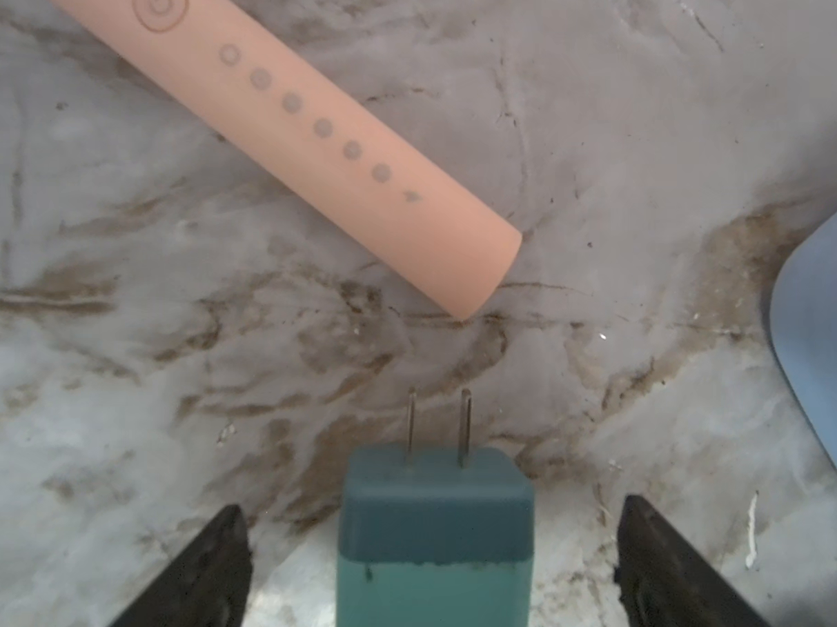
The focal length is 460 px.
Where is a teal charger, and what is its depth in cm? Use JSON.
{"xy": [436, 535], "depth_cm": 9.5}
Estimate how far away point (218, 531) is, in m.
0.086
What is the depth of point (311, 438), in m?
0.116
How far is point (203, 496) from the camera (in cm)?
11.3
